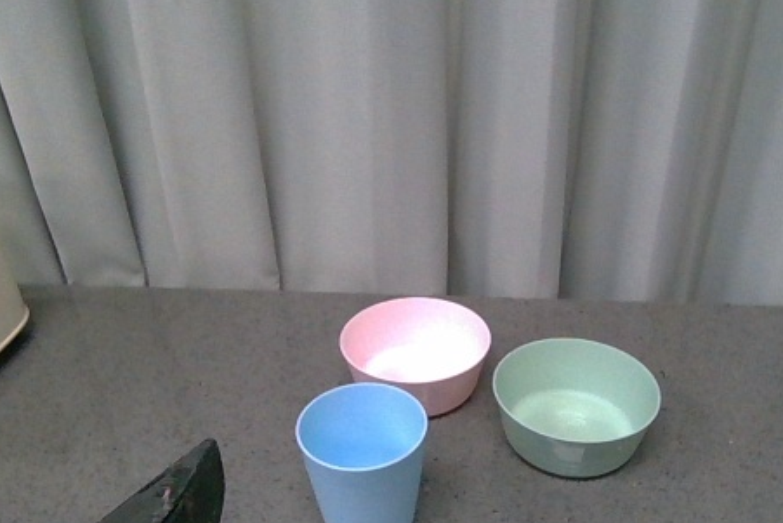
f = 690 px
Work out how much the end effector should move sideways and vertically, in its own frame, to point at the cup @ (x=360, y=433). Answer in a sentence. You'd move 0.059 meters left and 0.229 meters down.
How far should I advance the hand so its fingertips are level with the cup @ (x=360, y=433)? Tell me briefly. 0.272 meters more.
